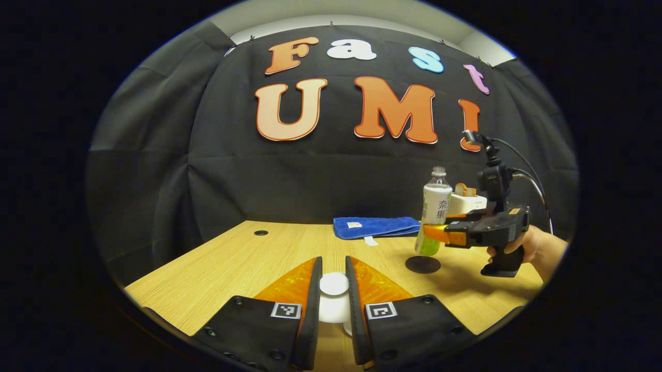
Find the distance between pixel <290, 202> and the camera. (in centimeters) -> Approximately 69.0 centimetres
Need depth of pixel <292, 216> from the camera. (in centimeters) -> Approximately 70.5 centimetres
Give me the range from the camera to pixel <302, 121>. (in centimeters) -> Approximately 60.9 centimetres
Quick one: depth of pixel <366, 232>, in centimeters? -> Approximately 55.0 centimetres
